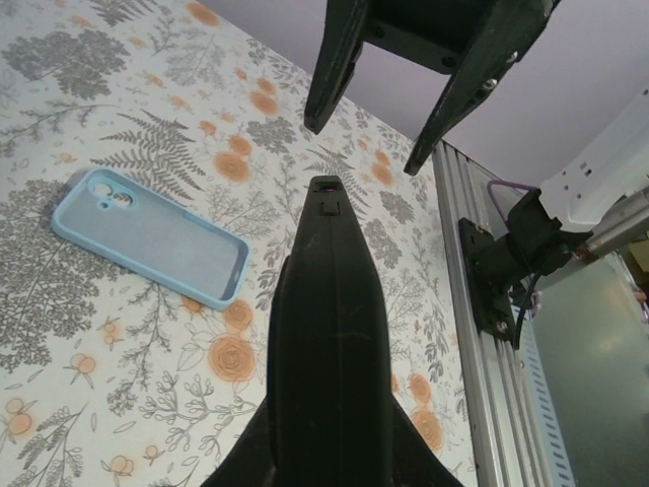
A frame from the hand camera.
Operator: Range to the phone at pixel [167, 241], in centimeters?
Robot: approximately 37.1 centimeters
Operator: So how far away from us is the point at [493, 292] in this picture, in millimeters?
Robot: approximately 599 millimeters
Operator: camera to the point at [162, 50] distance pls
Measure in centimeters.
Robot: approximately 52.1 centimeters
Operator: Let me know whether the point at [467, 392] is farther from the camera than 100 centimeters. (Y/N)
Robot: N
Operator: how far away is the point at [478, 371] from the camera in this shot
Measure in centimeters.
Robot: approximately 50.7 centimeters
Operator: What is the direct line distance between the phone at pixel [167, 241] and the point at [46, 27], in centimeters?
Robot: approximately 26.9 centimeters
